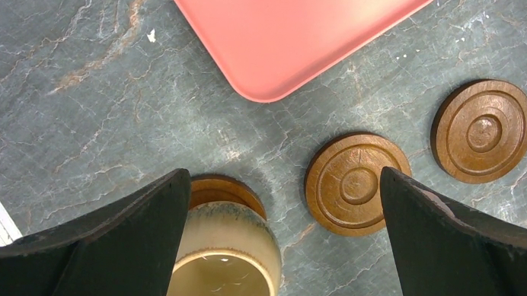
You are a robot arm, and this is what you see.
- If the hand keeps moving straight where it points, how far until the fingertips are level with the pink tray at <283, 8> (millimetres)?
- 185 millimetres along the approach axis.
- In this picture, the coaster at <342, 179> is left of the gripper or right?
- Right!
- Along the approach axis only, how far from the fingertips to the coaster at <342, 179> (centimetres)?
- That'd be 9.1 centimetres.
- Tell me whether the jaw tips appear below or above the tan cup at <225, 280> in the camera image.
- In the camera image, the jaw tips are above the tan cup at <225, 280>.
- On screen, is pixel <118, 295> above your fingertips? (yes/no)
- No.
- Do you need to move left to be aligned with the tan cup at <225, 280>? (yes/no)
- yes
